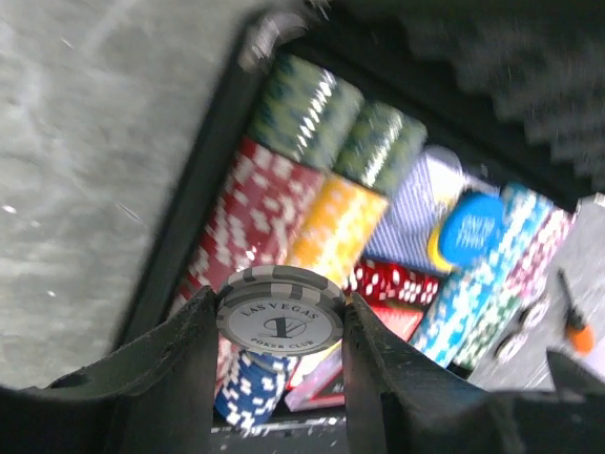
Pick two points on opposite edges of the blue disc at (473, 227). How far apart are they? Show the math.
Actual size ≈ 4.8 cm
Opposite edges: (448, 262), (497, 196)
Size in the image = √((497 - 448)² + (262 - 196)²) = 82 px
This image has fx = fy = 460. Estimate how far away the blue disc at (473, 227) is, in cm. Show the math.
Depth = focal length × actual size / size in the image = 460 × 4.8 / 82 = 26.9 cm
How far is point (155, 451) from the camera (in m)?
0.070
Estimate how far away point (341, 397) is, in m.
0.296
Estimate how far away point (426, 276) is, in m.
0.303
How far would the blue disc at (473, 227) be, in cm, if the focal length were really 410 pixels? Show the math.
Depth = focal length × actual size / size in the image = 410 × 4.8 / 82 = 24.0 cm
